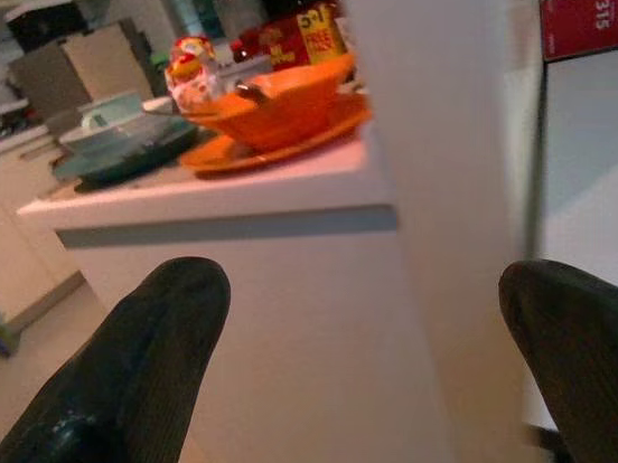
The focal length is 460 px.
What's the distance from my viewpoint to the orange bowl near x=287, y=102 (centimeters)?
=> 41.8 cm
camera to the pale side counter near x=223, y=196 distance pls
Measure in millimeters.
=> 435 mm
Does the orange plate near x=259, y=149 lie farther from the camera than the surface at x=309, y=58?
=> no
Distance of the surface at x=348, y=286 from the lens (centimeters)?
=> 43.4 cm
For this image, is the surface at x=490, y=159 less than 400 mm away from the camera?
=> yes
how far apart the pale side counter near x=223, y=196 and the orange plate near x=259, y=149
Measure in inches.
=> 2.6 in
